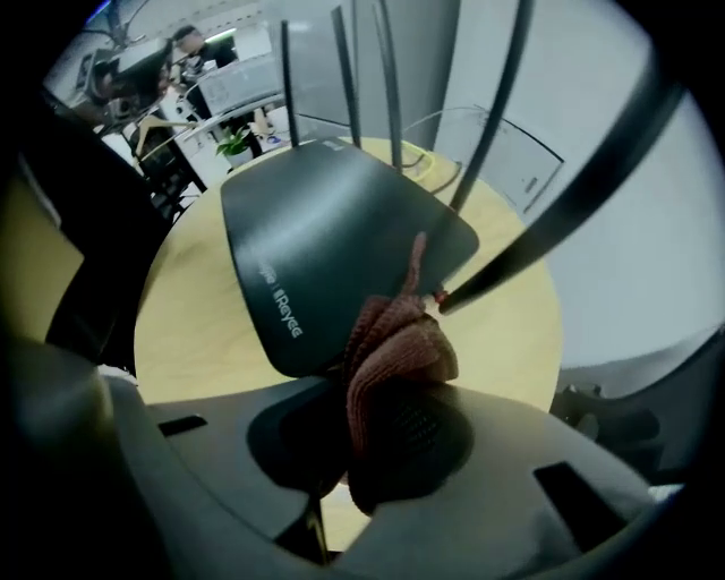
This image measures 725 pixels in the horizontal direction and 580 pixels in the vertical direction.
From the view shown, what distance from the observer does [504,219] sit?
18.0 cm

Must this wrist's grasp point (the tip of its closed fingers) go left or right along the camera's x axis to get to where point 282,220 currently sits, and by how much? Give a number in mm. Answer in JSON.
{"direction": "left", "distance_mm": 61}

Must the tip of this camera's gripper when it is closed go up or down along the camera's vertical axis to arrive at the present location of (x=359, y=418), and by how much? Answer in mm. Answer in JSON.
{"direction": "down", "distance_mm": 23}

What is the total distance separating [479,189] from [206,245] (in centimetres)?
40.5

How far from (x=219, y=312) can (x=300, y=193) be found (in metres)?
0.146

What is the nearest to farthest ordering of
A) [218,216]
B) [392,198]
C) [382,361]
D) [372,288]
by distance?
[382,361], [372,288], [392,198], [218,216]

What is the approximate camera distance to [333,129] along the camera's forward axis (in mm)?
439

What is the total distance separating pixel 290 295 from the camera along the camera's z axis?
0.370 ft

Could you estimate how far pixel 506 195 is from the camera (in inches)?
14.10

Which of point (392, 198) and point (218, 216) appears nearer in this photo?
point (392, 198)

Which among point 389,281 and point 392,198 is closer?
point 389,281

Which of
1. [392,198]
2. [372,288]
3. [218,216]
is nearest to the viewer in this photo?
[372,288]

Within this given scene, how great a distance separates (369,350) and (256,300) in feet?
0.288

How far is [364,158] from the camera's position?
0.162 m

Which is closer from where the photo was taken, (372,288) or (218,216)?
(372,288)

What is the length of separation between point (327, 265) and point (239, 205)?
12.9 centimetres

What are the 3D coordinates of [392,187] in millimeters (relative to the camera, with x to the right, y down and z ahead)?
(27, -91, 144)

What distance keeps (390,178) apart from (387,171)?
12mm

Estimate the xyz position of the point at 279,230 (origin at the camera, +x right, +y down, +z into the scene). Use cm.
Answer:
(-6.9, -4.6, 12.9)

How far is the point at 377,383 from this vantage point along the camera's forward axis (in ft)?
0.281

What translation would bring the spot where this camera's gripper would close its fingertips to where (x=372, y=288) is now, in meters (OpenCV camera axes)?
(0.013, -0.052, 0.006)

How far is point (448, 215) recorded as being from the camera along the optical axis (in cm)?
13.1

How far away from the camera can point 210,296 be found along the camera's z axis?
6.02 inches

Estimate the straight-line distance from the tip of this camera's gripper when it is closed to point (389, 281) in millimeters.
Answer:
62

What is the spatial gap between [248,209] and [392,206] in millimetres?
135

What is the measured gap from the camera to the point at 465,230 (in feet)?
0.415

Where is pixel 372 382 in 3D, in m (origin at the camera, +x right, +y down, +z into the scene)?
(0.005, 0.052, 0.085)
